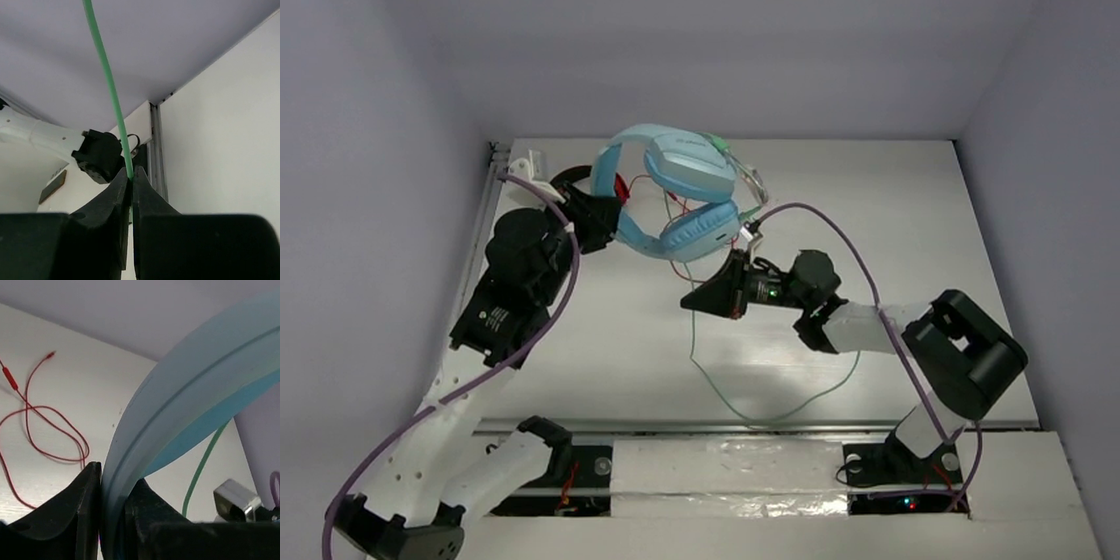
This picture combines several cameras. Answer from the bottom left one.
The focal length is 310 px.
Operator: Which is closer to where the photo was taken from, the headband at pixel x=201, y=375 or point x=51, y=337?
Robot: headband at pixel x=201, y=375
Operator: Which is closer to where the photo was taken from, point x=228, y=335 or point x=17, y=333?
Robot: point x=228, y=335
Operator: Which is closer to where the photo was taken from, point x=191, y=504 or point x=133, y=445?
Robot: point x=133, y=445
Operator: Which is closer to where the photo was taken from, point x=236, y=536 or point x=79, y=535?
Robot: point x=236, y=536
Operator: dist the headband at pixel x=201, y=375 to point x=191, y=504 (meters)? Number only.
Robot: 0.633
